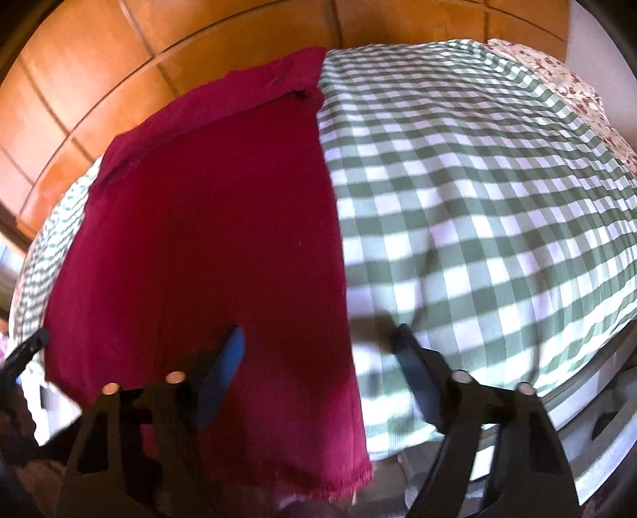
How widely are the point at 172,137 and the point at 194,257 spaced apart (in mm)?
227

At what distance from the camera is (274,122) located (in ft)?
0.68

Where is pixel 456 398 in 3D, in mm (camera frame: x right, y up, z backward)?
(46, -43, -63)

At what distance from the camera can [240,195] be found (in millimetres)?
167

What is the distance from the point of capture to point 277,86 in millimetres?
233

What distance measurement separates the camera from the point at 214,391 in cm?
7.8

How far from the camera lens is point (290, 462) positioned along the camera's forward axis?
0.308 feet

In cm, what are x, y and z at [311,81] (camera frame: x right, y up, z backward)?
(-0.8, 22.1, -23.2)

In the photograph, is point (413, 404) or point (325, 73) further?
point (325, 73)

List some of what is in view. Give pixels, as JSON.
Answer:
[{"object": "floral pillow", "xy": [565, 79]}]

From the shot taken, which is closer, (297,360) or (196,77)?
(297,360)

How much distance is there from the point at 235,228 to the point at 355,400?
0.411ft

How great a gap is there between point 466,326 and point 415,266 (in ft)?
0.14

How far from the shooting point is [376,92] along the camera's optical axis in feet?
0.76

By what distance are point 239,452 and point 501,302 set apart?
0.533 ft

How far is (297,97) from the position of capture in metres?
0.23

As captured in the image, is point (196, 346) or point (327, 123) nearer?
point (196, 346)

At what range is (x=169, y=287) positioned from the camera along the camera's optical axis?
144 millimetres
